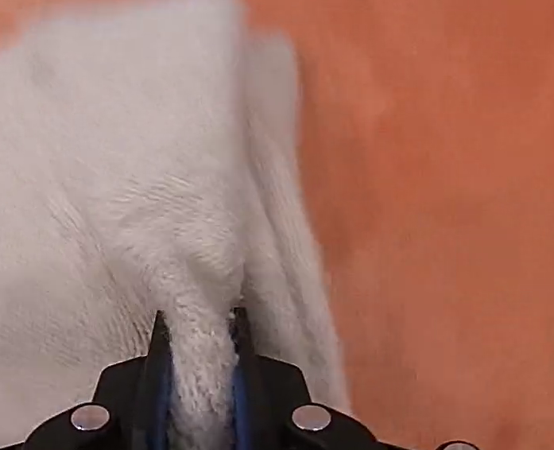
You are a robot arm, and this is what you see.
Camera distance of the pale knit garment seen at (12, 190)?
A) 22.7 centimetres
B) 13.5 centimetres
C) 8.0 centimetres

B

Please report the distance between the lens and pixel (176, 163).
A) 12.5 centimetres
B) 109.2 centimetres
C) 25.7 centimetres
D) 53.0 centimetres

A

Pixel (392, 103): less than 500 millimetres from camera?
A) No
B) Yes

B

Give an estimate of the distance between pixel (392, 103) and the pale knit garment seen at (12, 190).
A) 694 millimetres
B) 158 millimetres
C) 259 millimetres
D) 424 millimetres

B

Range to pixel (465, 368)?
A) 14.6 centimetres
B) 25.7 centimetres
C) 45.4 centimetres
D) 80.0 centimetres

A

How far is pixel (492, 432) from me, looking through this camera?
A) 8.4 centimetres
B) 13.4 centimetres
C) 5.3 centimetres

B

